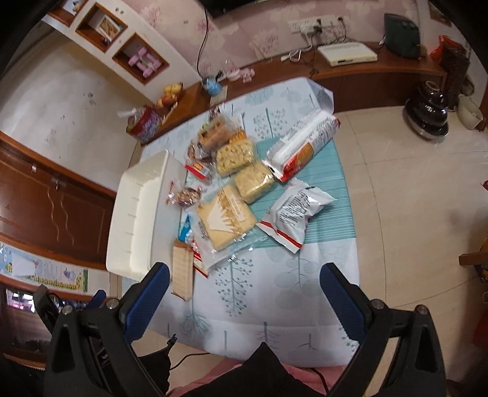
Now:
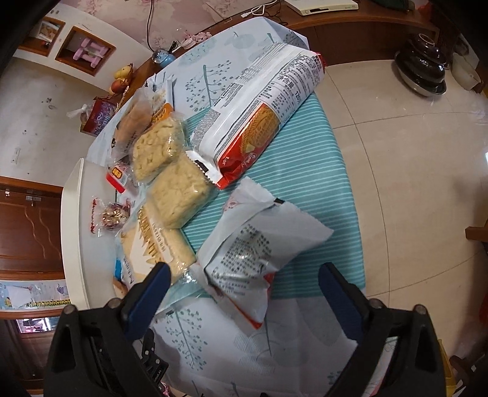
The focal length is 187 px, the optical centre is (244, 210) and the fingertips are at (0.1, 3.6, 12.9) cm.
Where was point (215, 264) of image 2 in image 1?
[282, 209]
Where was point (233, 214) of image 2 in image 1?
[292, 188]
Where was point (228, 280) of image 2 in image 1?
[288, 218]
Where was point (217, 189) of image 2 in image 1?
[278, 183]
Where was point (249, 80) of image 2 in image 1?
[301, 128]
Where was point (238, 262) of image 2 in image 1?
[293, 209]
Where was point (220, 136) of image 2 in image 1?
[285, 154]
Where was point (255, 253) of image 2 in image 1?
[302, 205]
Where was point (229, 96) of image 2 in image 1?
[290, 135]
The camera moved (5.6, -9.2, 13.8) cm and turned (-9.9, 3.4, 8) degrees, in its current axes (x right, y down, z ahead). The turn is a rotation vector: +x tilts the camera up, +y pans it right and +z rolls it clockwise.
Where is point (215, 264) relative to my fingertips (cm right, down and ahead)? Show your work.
In image 1: (282, 209)
Lens distortion: small
With the camera's turn undone = (282, 209) rotated by (9.9, -3.4, -8) degrees = (268, 172)
Parallax in y = 172 - 264 = -92 px
Pixels from centre = 172 - 210 = -38 px
Depth = (focal length * move down - pixels from centre * move ahead) / parallax = (187 * (-9.2) - (-38) * 13.8) / (-92) = (-1720.4 - (-524.4)) / (-92) = -1196 / (-92) = 13.0 cm
Right of the camera ≈ -2.1 cm
Down from the camera ≈ 3.9 cm
Offset = (right, down, depth) - fingertips = (-2.1, 3.9, 13.0) - (0.1, 3.6, 12.9) = (-2.2, 0.3, 0.1) cm
Between the fingers? maybe
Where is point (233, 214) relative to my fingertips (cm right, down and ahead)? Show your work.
In image 1: (292, 188)
Lens distortion: small
With the camera's turn undone = (292, 188) rotated by (9.9, -3.4, -8) degrees = (276, 149)
Parallax in y = 149 - 214 = -65 px
Pixels from centre = 149 - 210 = -61 px
Depth = (focal length * move down - pixels from centre * move ahead) / parallax = (187 * (-9.2) - (-61) * 13.8) / (-65) = (-1720.4 - (-841.8)) / (-65) = -878.6 / (-65) = 13.5 cm
Right of the camera = (x - centre x) * depth / focal length = (233 - 244) * 13.5 / 187 = -0.8 cm
Down from the camera = (y - centre y) * depth / focal length = (214 - 210) * 13.5 / 187 = 0.3 cm
Offset = (right, down, depth) - fingertips = (-0.8, 0.3, 13.5) - (0.1, 3.6, 12.9) = (-0.9, -3.3, 0.6) cm
Between the fingers? no
